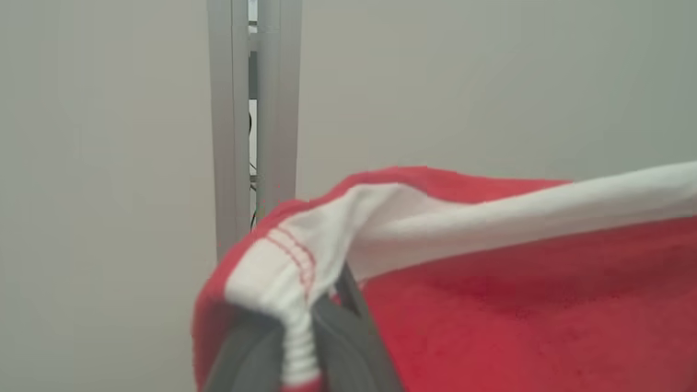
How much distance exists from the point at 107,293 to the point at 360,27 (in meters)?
0.316

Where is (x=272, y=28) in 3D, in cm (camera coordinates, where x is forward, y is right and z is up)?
(37.7, -6.3, 13.9)

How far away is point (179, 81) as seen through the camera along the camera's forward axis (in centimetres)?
35.5

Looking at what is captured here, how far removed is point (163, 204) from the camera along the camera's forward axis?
375 mm

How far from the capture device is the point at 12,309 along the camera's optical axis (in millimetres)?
340

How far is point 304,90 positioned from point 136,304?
242mm

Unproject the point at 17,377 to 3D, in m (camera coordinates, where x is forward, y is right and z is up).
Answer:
(0.356, -0.286, -0.158)

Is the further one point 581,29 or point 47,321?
point 581,29

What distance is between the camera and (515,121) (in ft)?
1.537

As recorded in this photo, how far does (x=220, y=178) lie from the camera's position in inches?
15.53

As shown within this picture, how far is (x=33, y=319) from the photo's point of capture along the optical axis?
0.350 meters

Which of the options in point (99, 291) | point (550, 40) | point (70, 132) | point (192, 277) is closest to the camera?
point (70, 132)

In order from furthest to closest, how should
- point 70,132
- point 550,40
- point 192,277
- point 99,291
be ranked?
point 550,40, point 192,277, point 99,291, point 70,132

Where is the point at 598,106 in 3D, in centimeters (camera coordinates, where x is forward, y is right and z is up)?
(49.0, 25.8, 9.2)

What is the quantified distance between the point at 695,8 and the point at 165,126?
1.746 ft

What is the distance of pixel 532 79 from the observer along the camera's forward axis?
1.505 feet

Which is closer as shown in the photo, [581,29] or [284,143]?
[284,143]

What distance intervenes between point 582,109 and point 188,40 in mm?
391

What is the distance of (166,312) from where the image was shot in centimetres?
40.1

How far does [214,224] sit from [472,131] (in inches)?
10.37

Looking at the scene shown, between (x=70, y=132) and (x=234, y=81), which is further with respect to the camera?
(x=234, y=81)

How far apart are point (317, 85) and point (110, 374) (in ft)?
1.068

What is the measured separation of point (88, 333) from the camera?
37.4 cm
